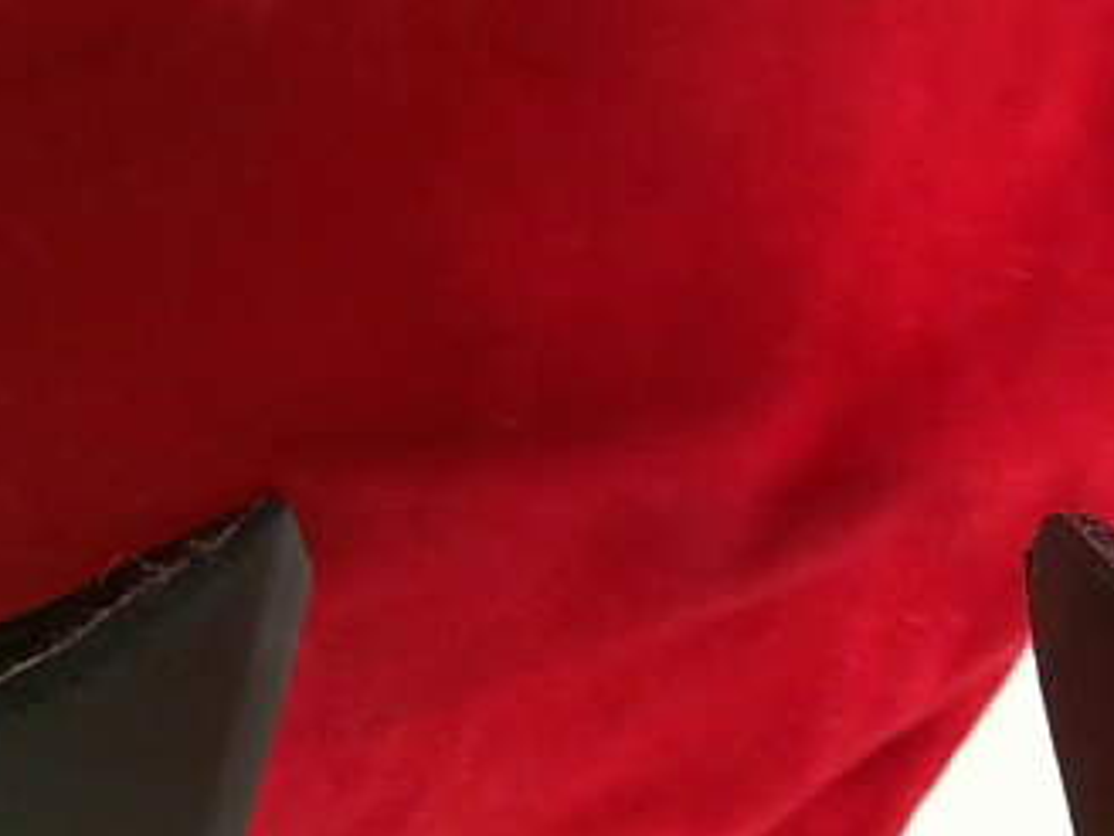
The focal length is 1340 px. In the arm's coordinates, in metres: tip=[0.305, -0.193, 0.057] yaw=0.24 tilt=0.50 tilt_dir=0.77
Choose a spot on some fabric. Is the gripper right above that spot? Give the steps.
Fabric: at (691, 96)
Where the gripper would land: (614, 467)
Gap right in the image ≈ 0.011 m
Gap up in the image ≈ 0.045 m
Image right, in the arm's axes = (cos(yaw), sin(yaw)) = (cos(0.24), sin(0.24)) = (0.971, 0.238)
Image up, in the arm's axes = (-sin(yaw), cos(yaw)) = (-0.238, 0.971)
Move = gap right × image right + gap up × image up = 0.011 × (0.971, 0.238) + 0.045 × (-0.238, 0.971) = (0.000, 0.046) m
Goal = tip + move = (0.305, -0.193) + (0.000, 0.046) = (0.305, -0.147) m
Distance to move = √(0.000² + 0.046²) = 0.046 m
Lined up (within 0.02 m)? 0.046 ≥ 0.02, so no
